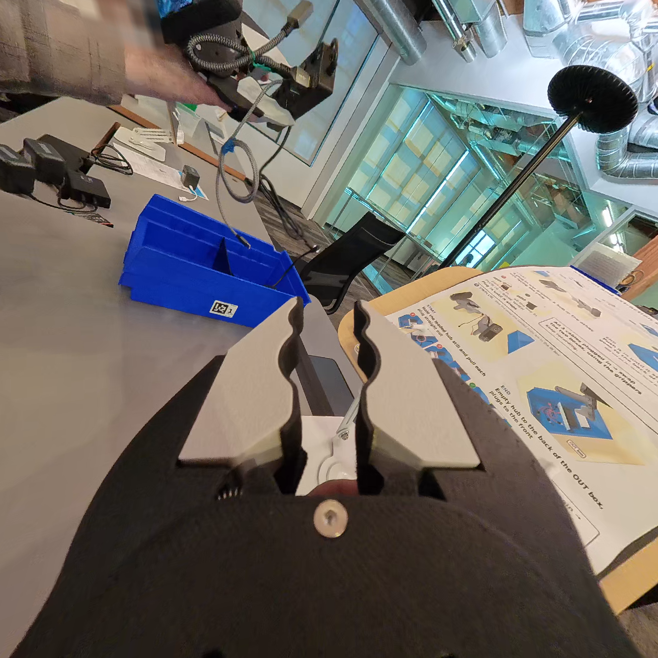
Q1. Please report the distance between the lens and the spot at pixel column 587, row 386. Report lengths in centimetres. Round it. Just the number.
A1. 28

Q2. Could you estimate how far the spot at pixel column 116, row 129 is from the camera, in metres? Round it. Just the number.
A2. 1.11

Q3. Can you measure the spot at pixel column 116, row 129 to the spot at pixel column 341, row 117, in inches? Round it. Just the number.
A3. 178

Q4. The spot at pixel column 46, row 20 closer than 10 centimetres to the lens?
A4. No

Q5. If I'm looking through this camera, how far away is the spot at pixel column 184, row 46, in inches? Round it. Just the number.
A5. 12

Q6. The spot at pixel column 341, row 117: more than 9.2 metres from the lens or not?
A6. No

